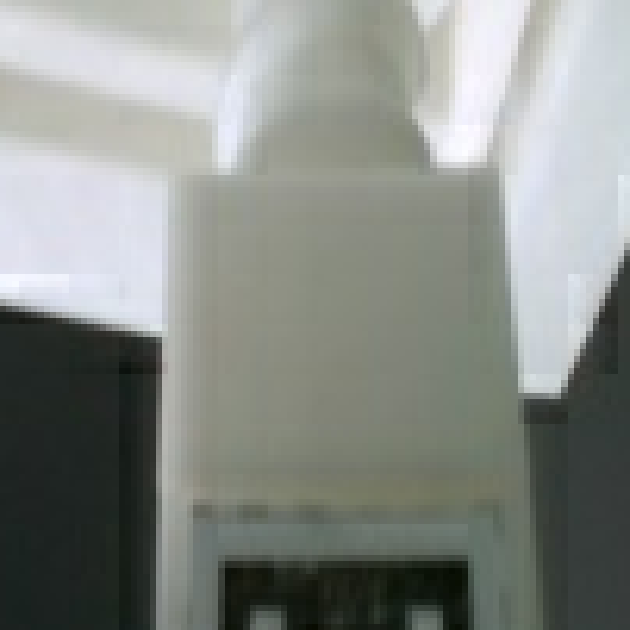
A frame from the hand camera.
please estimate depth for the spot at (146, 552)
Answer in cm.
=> ~23.2 cm
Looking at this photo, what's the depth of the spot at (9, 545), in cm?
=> ~22.7 cm
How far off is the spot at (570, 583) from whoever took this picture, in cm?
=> ~24.6 cm
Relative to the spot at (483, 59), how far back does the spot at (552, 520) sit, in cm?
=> ~8.5 cm
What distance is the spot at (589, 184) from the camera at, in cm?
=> ~14.9 cm
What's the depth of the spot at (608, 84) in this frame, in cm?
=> ~14.1 cm
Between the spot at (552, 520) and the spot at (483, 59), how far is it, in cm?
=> ~10.3 cm
